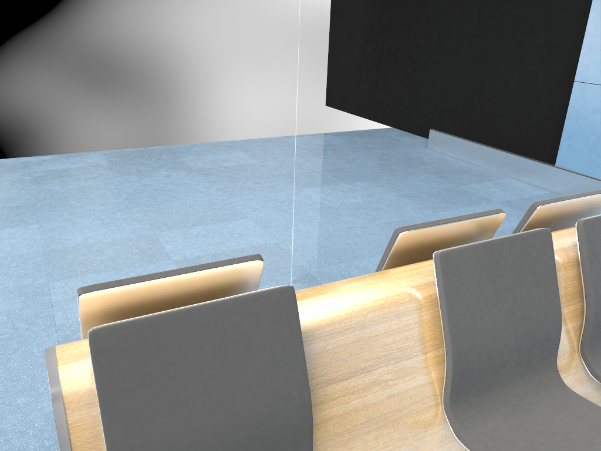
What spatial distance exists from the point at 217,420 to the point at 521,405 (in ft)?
3.35

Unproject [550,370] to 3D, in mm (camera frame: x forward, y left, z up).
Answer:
(1779, -854, -497)

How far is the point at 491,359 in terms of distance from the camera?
1.62m

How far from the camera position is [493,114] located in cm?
601

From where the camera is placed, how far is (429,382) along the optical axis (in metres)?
1.59

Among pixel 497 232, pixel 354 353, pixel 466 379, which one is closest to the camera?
pixel 354 353

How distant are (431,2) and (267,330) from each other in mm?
6416

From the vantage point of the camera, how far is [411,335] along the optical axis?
1.56 metres

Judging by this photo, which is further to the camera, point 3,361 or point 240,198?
point 240,198

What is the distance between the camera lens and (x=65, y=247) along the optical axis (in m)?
3.53

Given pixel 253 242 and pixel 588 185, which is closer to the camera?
pixel 253 242

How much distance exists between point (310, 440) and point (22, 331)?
1.91 m

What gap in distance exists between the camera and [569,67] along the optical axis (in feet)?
16.8

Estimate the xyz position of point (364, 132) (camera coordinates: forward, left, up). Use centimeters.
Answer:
(731, -90, 131)

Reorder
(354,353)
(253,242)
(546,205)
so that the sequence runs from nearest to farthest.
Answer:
1. (354,353)
2. (546,205)
3. (253,242)

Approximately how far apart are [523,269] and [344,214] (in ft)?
8.70

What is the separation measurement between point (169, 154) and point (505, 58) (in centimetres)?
388

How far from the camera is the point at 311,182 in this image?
16.7 ft

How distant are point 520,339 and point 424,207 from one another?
2.92 metres

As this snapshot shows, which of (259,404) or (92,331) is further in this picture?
(259,404)

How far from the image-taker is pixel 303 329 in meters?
1.40

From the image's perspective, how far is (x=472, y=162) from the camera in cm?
592

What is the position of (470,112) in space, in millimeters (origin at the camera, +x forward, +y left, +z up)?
(6311, -2067, 1370)
